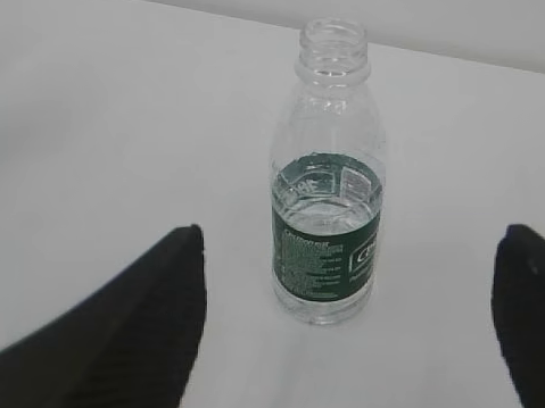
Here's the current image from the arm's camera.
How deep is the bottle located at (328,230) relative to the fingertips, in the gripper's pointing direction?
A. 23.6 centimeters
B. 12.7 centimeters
B

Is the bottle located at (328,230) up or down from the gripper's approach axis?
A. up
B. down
B

